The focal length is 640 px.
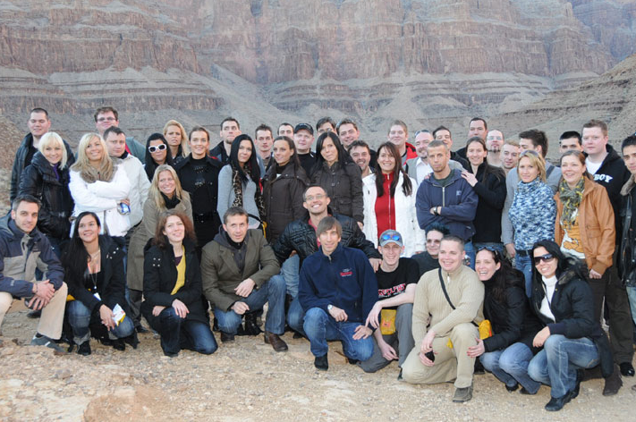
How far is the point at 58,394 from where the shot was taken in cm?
558

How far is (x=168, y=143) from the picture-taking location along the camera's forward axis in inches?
371

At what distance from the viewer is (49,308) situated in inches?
276

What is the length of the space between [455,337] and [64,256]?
172 inches

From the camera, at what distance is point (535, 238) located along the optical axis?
22.8 feet

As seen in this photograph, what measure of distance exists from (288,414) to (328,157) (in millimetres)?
3377

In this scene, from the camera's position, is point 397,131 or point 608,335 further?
point 397,131

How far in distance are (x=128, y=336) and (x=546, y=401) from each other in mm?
4657

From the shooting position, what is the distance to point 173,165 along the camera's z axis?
8.72 m

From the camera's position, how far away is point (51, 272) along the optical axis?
6.93 m

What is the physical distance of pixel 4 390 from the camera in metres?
5.56

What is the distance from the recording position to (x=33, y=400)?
5430mm

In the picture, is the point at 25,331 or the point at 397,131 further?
the point at 397,131

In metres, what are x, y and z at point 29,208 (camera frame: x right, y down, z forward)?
(-3.04, -0.02, 6.89)

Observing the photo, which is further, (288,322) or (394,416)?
(288,322)

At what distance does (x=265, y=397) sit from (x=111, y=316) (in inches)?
81.9

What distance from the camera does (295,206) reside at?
821 cm

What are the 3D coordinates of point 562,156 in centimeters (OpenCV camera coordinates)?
(262, -58, 666)

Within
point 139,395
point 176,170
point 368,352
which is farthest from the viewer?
point 176,170

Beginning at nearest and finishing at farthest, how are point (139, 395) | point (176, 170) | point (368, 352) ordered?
point (139, 395) → point (368, 352) → point (176, 170)

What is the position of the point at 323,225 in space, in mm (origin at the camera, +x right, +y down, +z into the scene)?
(63, 162, 6994)

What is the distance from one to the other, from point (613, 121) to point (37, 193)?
64.1 m

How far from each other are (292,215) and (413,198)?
159cm
